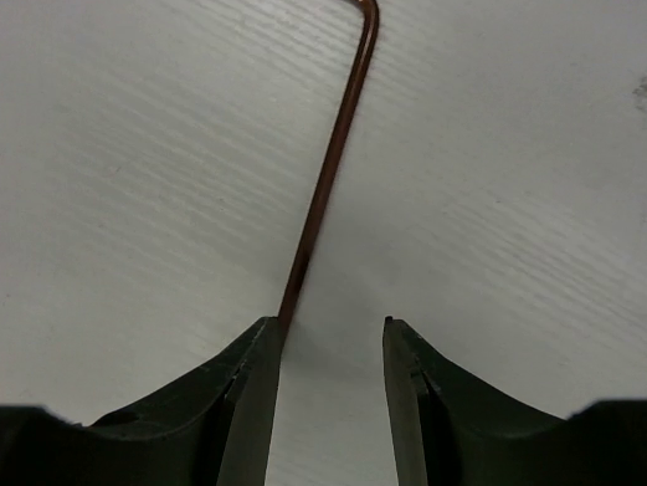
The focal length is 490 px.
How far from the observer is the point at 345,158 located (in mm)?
155

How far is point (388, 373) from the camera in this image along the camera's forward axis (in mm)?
131

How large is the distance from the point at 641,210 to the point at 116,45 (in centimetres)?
17.3

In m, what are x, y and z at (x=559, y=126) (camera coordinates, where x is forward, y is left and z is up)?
(0.152, -0.074, 0.036)

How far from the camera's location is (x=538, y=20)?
0.481 ft

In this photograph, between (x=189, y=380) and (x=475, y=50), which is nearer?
(x=189, y=380)

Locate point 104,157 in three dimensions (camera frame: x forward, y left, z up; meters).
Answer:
(0.157, 0.069, 0.027)

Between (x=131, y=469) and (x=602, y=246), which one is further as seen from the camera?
(x=602, y=246)

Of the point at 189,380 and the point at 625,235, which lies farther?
the point at 625,235

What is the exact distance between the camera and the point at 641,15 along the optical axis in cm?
14.6

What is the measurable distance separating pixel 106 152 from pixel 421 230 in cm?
10.4

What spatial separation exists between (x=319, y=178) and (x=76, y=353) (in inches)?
4.08

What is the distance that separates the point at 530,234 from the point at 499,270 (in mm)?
15

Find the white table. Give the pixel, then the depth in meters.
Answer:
[558, 213], 0.156 meters

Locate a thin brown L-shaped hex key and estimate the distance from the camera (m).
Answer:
(334, 163), 0.154 m

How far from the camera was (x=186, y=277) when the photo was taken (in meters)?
0.163

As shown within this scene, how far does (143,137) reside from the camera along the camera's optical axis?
0.155 meters

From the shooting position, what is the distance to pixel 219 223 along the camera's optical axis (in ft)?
0.523

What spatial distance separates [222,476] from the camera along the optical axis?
0.246ft
